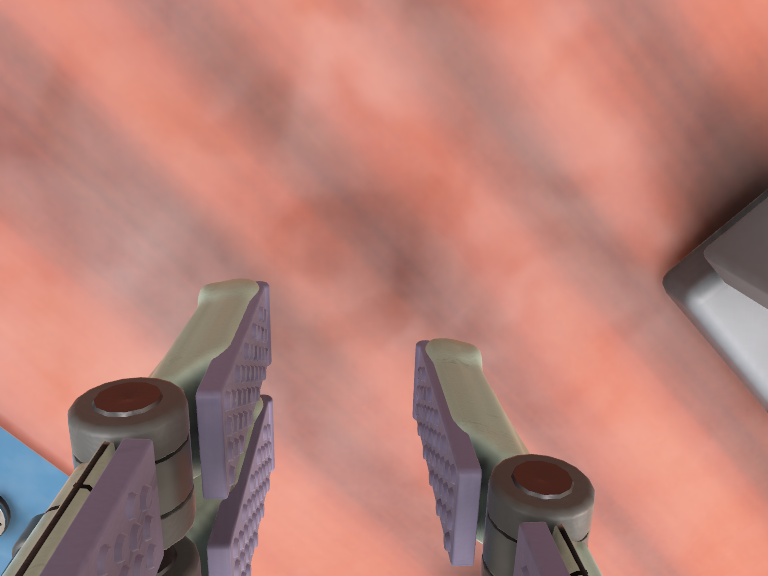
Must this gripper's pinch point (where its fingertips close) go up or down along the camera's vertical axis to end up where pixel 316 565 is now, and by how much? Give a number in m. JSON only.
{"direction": "down", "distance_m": 0.056}

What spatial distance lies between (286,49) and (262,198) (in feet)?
0.11

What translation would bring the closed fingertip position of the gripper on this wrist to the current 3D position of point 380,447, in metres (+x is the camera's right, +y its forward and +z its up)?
(0.007, 0.058, -0.019)

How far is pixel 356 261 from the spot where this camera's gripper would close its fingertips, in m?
0.05

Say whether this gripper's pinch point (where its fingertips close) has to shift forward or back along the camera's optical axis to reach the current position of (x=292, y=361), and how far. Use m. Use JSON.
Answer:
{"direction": "forward", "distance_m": 0.048}

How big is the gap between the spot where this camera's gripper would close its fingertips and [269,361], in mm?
22

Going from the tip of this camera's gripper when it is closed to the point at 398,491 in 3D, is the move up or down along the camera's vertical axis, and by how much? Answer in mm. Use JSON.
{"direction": "down", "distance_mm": 32}

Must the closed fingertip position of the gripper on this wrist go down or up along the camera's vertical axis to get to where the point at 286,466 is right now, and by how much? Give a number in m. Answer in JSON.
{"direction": "down", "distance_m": 0.024}

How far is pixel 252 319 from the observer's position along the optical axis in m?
0.12

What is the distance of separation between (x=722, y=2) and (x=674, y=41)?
13mm

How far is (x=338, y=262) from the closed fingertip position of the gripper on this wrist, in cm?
5.1

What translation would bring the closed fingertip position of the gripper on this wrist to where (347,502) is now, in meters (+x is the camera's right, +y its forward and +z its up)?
(-0.003, 0.063, -0.036)

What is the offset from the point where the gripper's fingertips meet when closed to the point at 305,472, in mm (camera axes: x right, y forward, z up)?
(-14, 59, -26)

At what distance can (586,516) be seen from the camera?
92 millimetres

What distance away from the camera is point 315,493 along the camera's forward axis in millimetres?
192

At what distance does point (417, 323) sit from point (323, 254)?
3.0 cm

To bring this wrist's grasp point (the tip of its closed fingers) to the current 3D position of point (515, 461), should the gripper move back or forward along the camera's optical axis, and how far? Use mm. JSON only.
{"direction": "back", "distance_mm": 29}

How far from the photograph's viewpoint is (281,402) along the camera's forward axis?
0.18 m

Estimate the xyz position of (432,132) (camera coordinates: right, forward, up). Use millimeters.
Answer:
(11, 160, 37)

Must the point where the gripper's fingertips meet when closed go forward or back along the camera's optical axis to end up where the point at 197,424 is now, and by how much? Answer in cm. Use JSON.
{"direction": "back", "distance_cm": 2.7}
